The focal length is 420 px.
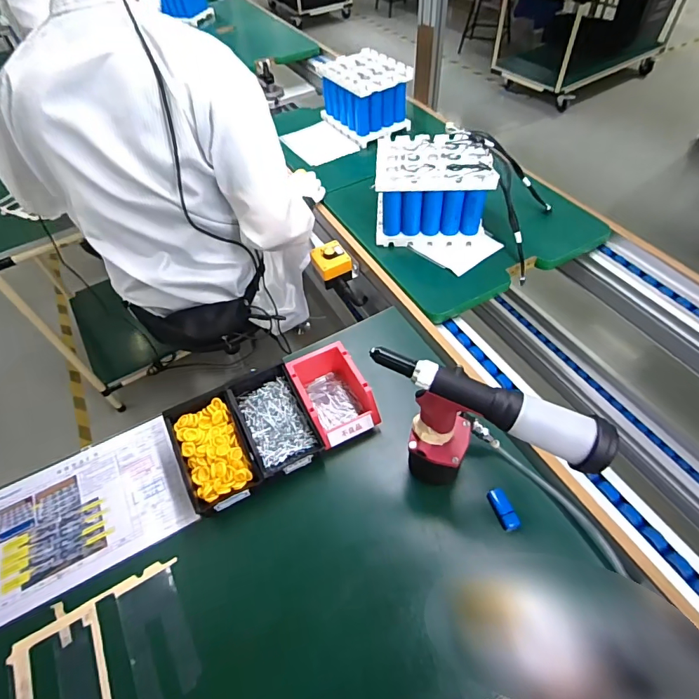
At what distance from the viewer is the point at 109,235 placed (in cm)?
79.3

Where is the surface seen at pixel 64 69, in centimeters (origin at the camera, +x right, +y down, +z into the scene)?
(-43.5, -42.7, 64.7)

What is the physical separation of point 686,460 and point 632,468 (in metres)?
0.133

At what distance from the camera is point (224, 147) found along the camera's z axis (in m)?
0.700

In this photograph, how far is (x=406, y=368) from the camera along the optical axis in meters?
0.506

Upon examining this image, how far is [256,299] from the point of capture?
39.74 inches

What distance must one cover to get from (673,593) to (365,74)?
1295 mm

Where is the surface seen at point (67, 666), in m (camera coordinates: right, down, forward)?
(-0.361, 0.405, 0.542)

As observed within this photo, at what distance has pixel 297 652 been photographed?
556mm

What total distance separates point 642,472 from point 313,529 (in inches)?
36.29

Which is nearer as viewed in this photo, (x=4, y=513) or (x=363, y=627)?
(x=363, y=627)

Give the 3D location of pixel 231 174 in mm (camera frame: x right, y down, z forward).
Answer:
(-202, -300, 725)

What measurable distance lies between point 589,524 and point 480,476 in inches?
6.07

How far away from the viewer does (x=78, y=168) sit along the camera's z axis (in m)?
0.715

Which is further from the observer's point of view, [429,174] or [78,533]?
[429,174]

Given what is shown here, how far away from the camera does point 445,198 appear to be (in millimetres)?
866

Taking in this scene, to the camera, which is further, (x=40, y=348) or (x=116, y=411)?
(x=40, y=348)

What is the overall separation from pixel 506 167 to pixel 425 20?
66.2cm

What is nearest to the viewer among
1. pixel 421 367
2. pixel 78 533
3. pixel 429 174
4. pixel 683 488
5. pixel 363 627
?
pixel 421 367

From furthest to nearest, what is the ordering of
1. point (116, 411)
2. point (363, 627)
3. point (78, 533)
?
point (116, 411)
point (78, 533)
point (363, 627)

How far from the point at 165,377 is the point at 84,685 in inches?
49.49

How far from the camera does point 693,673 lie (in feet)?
1.628

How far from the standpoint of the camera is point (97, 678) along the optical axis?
20.99 inches
